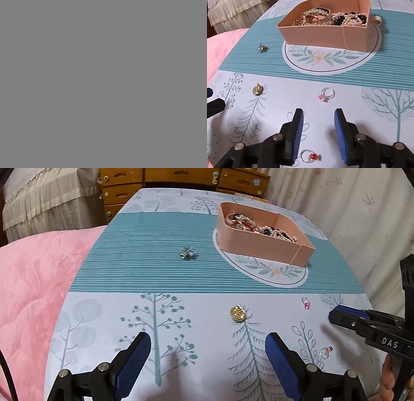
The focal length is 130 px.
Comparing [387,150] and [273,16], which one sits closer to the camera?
[387,150]

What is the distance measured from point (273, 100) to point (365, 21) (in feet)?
0.730

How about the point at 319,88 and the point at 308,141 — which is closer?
the point at 308,141

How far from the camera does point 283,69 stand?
0.230 meters

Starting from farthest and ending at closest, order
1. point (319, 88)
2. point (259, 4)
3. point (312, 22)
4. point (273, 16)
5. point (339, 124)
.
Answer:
point (259, 4) → point (273, 16) → point (312, 22) → point (319, 88) → point (339, 124)

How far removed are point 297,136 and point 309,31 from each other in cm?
17.5

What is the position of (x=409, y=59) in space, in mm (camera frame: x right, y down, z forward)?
(158, -37, 162)

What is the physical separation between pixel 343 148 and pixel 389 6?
357mm

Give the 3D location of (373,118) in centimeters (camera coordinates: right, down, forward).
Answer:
(7.5, 4.2, 14.0)

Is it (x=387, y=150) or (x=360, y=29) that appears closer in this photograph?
(x=387, y=150)

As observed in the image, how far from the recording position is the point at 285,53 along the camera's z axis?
10.00 inches

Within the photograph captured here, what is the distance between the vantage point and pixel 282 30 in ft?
0.769

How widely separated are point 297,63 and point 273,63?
5.5cm

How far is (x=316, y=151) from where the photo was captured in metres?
0.140

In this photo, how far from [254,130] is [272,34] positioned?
0.804ft

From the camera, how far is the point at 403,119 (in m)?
0.124

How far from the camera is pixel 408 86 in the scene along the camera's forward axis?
14.2 cm

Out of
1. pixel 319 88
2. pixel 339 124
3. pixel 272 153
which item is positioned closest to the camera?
pixel 272 153

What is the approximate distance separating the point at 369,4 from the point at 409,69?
137 mm

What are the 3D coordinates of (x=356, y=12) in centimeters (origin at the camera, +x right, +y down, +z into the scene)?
(10.5, -16.5, 25.6)

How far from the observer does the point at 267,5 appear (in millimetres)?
1117

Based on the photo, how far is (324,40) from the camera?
0.710 feet

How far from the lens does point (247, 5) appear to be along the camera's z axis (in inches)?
44.36
